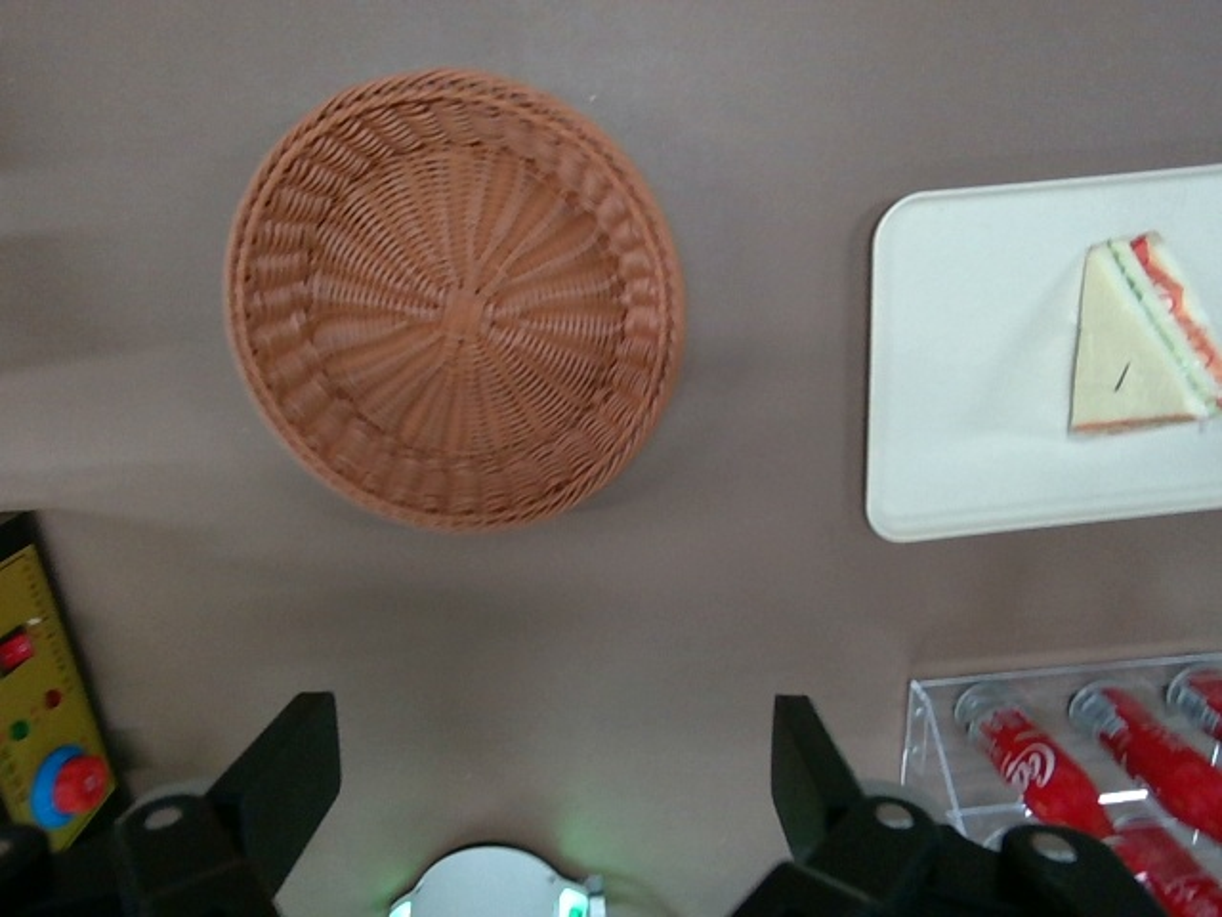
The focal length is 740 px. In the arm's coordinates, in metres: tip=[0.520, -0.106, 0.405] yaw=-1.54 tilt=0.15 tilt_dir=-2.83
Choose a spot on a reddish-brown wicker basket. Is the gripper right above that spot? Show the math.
Reddish-brown wicker basket: at (455, 297)
Going straight down, the gripper lands at: (572, 377)
Gap right in the image ≈ -0.080 m
Gap up in the image ≈ 0.057 m
Image right, in the arm's axes = (cos(yaw), sin(yaw)) = (cos(-1.54), sin(-1.54)) = (0.031, -1.000)
Image up, in the arm's axes = (-sin(yaw), cos(yaw)) = (1.000, 0.031)
Move = gap right × image right + gap up × image up = -0.080 × (0.031, -1.000) + 0.057 × (1.000, 0.031) = (0.055, 0.082) m
New position = tip + move = (0.520, -0.106) + (0.055, 0.082) = (0.575, -0.024) m
Distance to move = √(0.055² + 0.082²) = 0.099 m
Lined up (within 0.02 m)? 0.099 ≥ 0.02, so no
